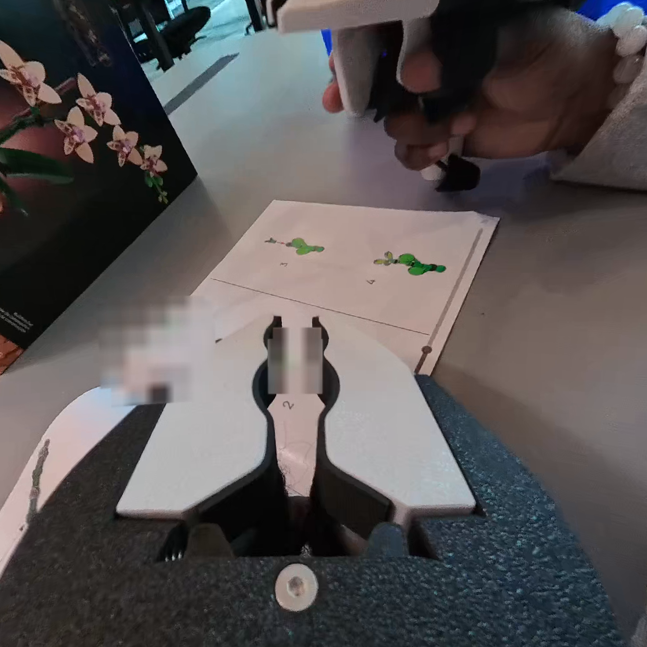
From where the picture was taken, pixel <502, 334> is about 18 centimeters away.
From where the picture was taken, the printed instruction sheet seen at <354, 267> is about 23 centimeters away.
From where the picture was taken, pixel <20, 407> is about 22 centimeters away.
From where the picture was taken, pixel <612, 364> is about 16 centimeters away.
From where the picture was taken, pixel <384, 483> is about 7 centimeters away.
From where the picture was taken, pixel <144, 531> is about 6 centimeters away.
